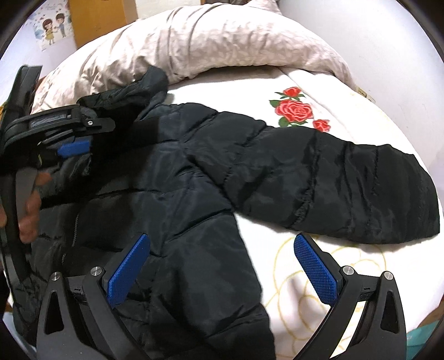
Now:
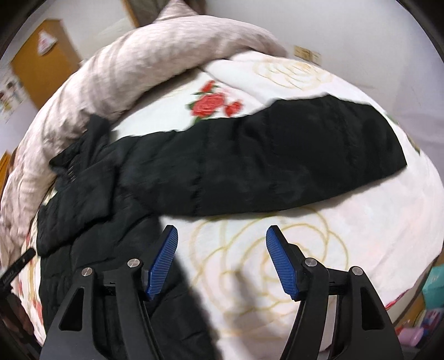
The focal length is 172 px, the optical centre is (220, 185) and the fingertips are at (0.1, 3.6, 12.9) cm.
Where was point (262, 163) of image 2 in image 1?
[363, 196]
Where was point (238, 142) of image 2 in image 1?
[344, 167]
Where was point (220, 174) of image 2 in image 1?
[331, 194]
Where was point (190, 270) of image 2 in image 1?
[267, 287]
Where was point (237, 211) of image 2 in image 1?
[333, 234]
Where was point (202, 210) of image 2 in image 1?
[299, 225]
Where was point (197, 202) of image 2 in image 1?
[297, 213]
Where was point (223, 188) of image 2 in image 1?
[330, 208]
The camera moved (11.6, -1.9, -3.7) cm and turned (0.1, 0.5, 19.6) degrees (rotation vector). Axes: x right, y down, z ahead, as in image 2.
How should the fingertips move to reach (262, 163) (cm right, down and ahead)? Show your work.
Same point in image 1: (363, 196)
Lens distortion: too large to triangulate
Estimated depth ≈ 18.9 cm
Right of the camera = (x - centre x) * depth / focal length = (262 - 220) * 18.9 / 172 = 4.6 cm
Down from the camera = (y - centre y) * depth / focal length = (163 - 185) * 18.9 / 172 = -2.4 cm
Offset = (right, down, depth) - fingertips = (4.6, -2.4, 18.9) - (0.1, 3.6, 12.9) = (4.5, -6.0, 6.0) cm
Between the fingers? no
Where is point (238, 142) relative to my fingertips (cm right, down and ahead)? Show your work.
Same point in image 1: (344, 167)
Lens distortion: too large to triangulate
Estimated depth ≈ 20.9 cm
Right of the camera ≈ 2.2 cm
Down from the camera ≈ -5.4 cm
Offset = (right, down, depth) - fingertips = (2.2, -5.4, 20.9) - (0.1, 3.6, 12.9) = (2.1, -9.0, 8.0) cm
Between the fingers? no
